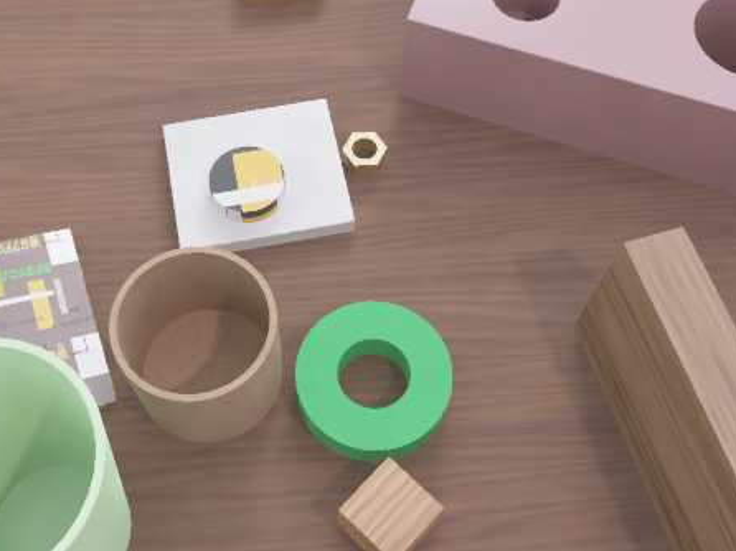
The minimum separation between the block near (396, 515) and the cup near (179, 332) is 5.5 cm.
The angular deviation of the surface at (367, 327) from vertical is 90°.
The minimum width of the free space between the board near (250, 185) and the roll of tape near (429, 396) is 4.6 cm.
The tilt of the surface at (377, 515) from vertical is 90°.
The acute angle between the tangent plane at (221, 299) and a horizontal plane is 89°.
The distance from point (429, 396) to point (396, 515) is 5.6 cm.
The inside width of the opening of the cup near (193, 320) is 6.1 cm.
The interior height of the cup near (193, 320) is 5.8 cm.
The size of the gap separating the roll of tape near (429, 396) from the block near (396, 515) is 0.6 cm.
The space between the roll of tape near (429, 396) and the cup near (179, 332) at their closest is 0.7 cm.
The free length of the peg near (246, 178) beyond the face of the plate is 1.1 cm.
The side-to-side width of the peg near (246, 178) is 3.6 cm.
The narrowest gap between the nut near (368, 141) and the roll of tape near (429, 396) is 7.7 cm.
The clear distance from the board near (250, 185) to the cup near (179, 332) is 2.5 cm.
